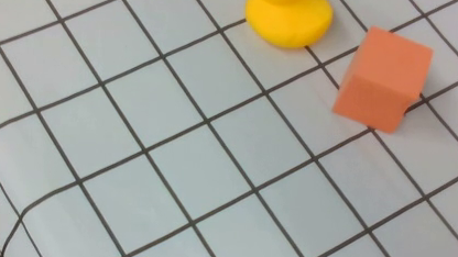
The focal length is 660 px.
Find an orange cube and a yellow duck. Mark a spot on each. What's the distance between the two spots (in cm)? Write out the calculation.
Orange cube: at (384, 76), depth ≈ 35.2 cm
Yellow duck: at (287, 10), depth ≈ 38.1 cm
Difference across the image ≈ 6.3 cm
Depth difference = 38.1 - 35.2 = 2.9 cm
Total distance = √(difference across the image² + depth difference²) = √(6.3² + 2.9²) = 6.9 cm
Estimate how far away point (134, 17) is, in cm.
39.8
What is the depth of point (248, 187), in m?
0.36
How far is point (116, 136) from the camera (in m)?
0.37
